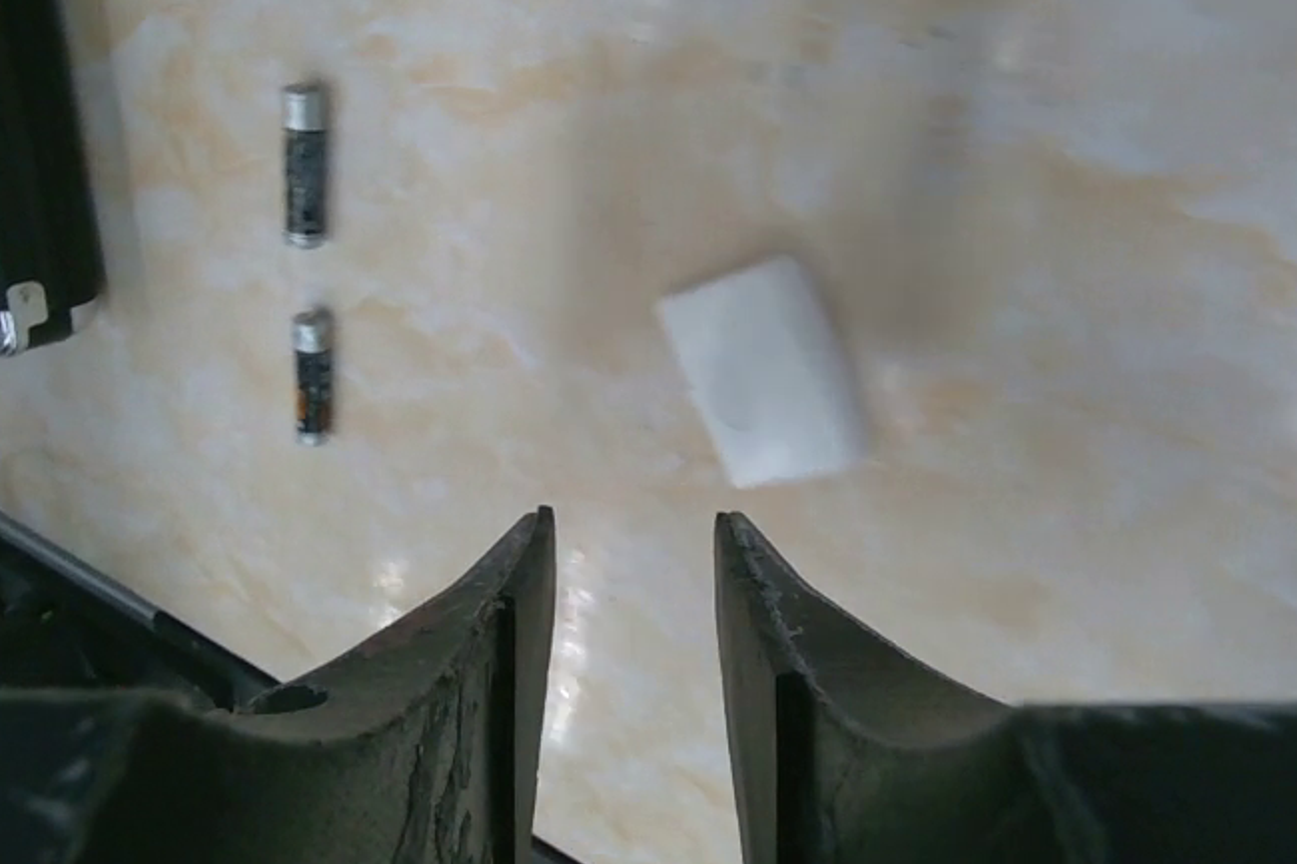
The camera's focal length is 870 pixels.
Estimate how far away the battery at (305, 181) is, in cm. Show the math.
Actual size ≈ 4.3 cm
Edge pixels: (305, 84), (305, 248)
Size in the image = 248 - 84 = 164 px
Depth = focal length × actual size / size in the image = 870 × 4.3 / 164 = 22.8 cm
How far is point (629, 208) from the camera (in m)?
0.20
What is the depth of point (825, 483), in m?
0.20
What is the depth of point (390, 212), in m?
0.23
